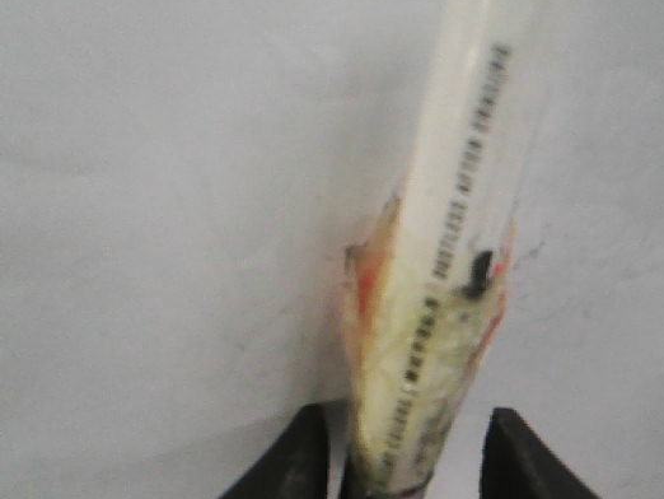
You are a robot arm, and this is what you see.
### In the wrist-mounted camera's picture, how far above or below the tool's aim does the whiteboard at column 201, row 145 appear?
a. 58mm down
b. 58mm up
b. 58mm up

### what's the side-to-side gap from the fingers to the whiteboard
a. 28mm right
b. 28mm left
b. 28mm left

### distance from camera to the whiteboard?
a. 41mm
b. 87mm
b. 87mm

